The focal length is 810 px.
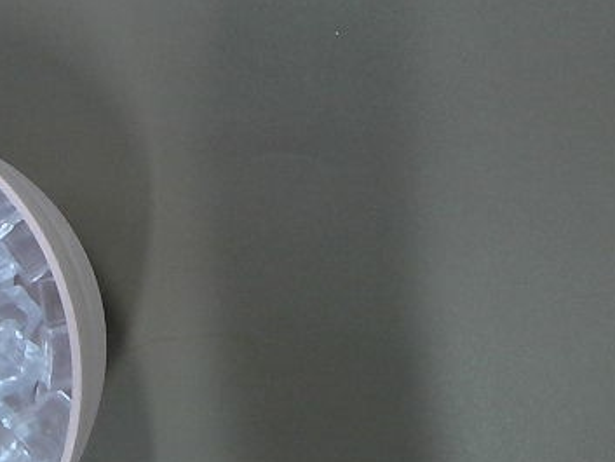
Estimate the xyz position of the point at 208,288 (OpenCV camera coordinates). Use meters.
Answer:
(-0.047, 0.027, 0.381)

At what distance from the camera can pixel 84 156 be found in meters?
0.385

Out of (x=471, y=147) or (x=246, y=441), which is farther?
(x=246, y=441)

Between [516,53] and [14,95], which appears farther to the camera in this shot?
[14,95]

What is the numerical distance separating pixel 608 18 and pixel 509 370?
0.157 metres

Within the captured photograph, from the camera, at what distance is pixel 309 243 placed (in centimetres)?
37.1

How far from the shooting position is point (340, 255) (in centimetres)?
36.9

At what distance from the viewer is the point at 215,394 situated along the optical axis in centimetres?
38.5

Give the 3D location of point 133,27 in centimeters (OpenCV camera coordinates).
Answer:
(-8.3, -9.7, 37.6)

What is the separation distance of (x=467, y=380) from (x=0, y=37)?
0.275m

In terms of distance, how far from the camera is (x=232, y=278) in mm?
379

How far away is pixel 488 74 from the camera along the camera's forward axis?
0.351 metres

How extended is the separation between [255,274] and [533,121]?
142 mm

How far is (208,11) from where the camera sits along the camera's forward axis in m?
0.369

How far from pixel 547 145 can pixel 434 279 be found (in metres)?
0.076

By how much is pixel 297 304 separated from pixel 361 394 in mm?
50

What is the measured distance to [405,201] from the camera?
362mm

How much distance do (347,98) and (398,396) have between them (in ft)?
0.445

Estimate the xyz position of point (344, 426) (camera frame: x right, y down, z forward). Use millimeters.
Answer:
(16, 88, 376)

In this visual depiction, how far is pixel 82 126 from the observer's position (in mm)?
384
